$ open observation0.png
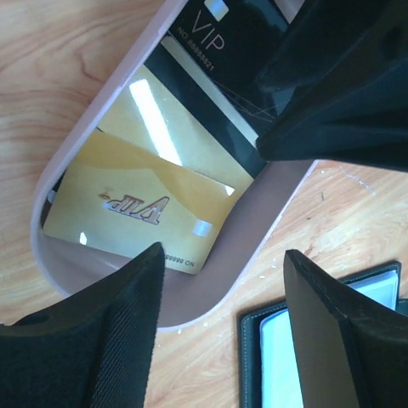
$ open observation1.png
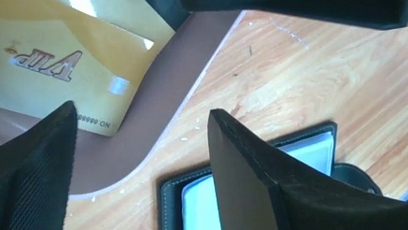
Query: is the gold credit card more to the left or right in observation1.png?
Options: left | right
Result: left
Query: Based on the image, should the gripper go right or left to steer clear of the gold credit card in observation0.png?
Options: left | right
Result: right
